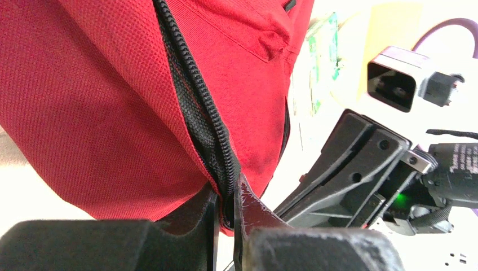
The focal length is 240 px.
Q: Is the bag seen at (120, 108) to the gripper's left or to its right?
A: The side of the gripper that the bag seen at (120, 108) is on is the left.
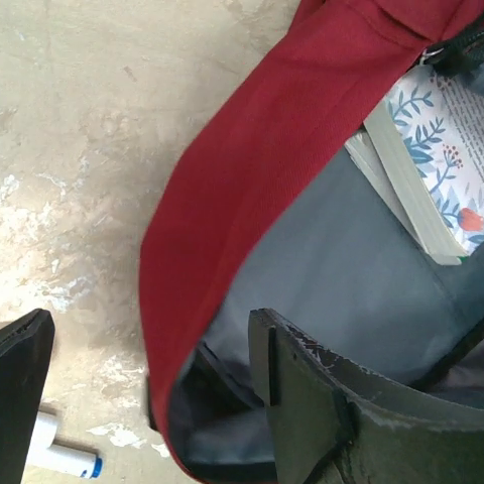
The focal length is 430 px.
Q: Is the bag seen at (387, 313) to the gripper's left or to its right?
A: The side of the gripper that the bag seen at (387, 313) is on is the right.
